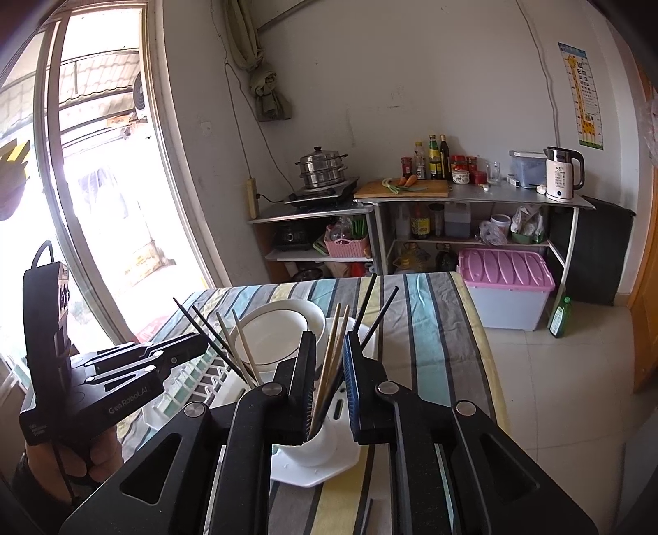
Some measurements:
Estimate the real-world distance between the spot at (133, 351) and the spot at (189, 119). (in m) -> 1.266 metres
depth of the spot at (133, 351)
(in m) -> 0.160 metres
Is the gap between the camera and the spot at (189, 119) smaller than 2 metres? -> yes
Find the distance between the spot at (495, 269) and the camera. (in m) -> 1.084 metres
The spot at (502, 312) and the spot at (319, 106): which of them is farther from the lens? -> the spot at (319, 106)
